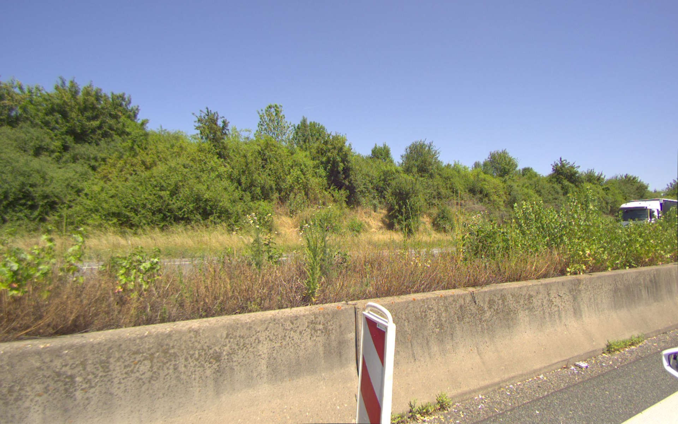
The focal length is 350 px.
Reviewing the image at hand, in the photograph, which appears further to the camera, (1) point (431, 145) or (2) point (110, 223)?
(1) point (431, 145)

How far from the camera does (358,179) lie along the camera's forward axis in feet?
102

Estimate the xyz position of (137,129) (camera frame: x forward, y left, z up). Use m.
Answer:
(23.82, 14.00, 5.58)

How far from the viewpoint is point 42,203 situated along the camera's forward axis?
18804 millimetres

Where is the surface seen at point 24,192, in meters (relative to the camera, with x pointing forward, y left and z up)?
(18.36, 16.76, 1.13)

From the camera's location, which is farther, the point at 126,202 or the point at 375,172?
the point at 375,172

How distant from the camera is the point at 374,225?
1193 inches

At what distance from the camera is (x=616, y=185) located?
2289 inches

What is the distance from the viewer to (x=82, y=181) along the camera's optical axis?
2007 cm

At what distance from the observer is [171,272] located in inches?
433

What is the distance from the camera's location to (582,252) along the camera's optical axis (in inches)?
174

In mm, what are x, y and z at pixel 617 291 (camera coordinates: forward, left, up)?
(4542, -3602, -967)

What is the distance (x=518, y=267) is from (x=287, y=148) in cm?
2897

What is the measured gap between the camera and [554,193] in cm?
4608

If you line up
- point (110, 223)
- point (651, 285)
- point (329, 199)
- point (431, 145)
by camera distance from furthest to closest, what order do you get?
point (431, 145), point (329, 199), point (110, 223), point (651, 285)

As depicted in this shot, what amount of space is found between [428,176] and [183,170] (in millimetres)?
24734

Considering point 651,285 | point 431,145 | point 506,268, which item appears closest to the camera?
point 506,268

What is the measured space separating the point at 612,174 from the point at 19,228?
75786 mm

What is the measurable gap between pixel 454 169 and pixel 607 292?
128 ft

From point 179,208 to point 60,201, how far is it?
19.5 feet

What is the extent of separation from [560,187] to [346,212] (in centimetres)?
3686

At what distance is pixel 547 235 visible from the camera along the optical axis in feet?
18.3

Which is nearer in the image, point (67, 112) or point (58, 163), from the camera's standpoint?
point (58, 163)
